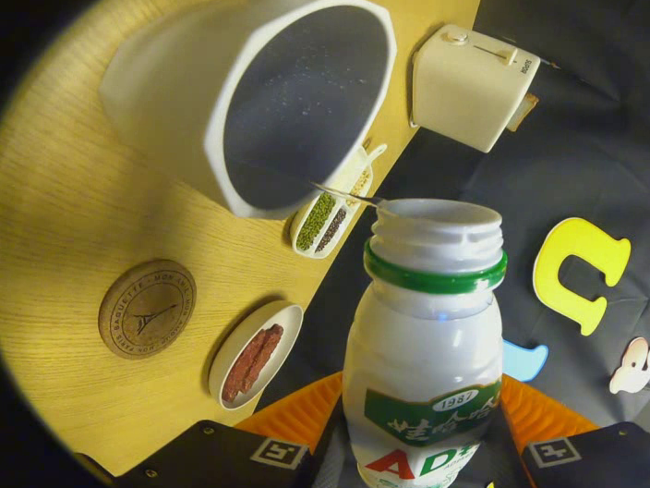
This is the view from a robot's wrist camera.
How far does the camera sit from the white plastic bottle located at x=423, y=352 (mm)? -> 77 millimeters.
Which of the cream toaster located at x=469, y=84 and the surface at x=631, y=167 is at the greater distance from the camera? -> The surface at x=631, y=167.
Along the viewing direction, how far away is the surface at x=626, y=92 (mm)? -> 481 millimeters.
Which one's nearer, the surface at x=482, y=353 or the surface at x=583, y=365? -> The surface at x=482, y=353.
What distance is the surface at x=647, y=156 from the camera at (mm)? -> 539 millimeters.
How far is the surface at x=393, y=274 from me, looking through this camera (mm)? -> 80 millimeters.
What's the depth to the surface at x=487, y=409 (mm)? -> 81 millimeters.
